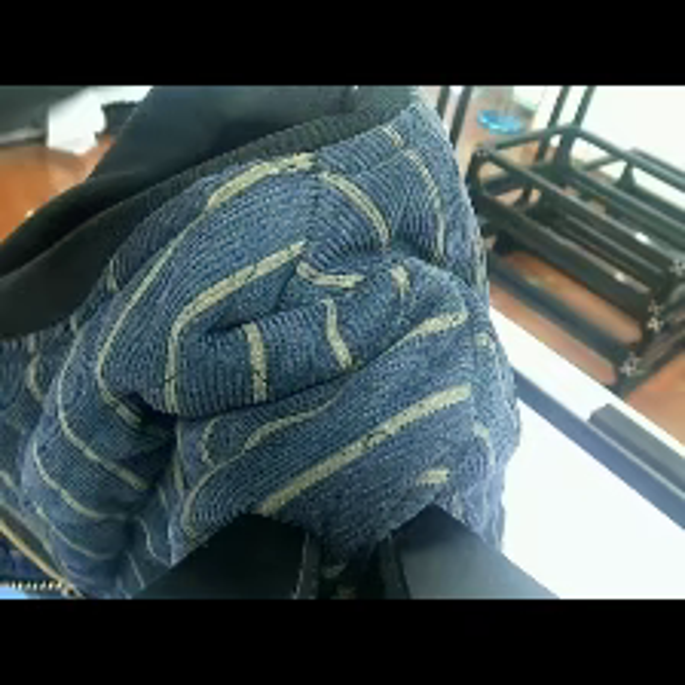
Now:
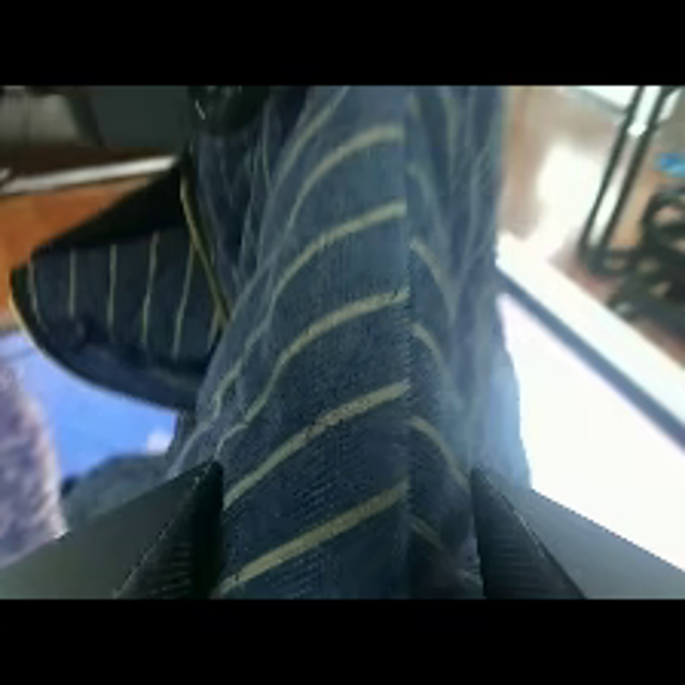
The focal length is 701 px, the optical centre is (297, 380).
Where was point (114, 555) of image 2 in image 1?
on the gripper
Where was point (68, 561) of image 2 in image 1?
on the gripper
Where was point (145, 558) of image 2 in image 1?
on the gripper
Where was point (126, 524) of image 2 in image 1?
on the gripper
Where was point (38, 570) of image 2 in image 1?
on the gripper
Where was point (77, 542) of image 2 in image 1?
on the gripper
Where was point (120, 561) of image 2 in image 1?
on the gripper
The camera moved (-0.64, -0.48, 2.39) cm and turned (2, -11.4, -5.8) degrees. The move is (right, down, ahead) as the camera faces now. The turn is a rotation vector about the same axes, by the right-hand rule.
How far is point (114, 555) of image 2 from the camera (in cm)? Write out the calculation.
In image 1: it moves with the camera, so can't triangulate
Depth ≈ 11.5 cm
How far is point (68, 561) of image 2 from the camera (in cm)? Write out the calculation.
In image 1: it moves with the camera, so can't triangulate
Depth ≈ 11.1 cm
